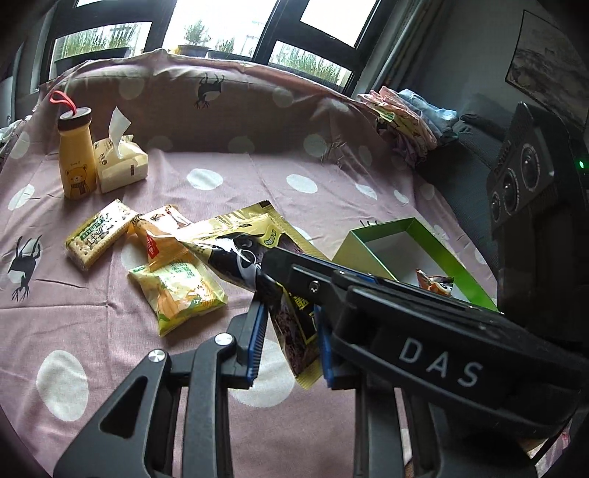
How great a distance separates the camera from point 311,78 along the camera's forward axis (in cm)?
117.3

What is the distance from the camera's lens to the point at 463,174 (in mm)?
697

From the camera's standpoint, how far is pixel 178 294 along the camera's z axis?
0.606 feet

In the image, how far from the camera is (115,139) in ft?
0.78

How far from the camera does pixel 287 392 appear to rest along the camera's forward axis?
0.17 m

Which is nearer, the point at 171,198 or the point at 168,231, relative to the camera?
the point at 168,231

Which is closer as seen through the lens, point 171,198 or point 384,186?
point 171,198

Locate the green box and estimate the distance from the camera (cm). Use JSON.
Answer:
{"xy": [423, 239], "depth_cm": 36.9}

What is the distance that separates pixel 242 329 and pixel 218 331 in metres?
0.13

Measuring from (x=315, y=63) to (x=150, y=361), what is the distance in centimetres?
155.9

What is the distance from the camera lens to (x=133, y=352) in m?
0.14

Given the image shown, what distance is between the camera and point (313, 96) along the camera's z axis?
22.41 inches

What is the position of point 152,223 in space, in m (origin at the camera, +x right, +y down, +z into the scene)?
(-0.164, -0.020, 0.223)

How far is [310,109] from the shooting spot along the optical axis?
0.57 m

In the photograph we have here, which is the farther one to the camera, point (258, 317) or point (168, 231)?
point (168, 231)

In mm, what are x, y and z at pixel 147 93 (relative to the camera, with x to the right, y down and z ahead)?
(-337, -332, 347)

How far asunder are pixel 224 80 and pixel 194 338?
1.814 ft

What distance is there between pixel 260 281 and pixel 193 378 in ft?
0.20
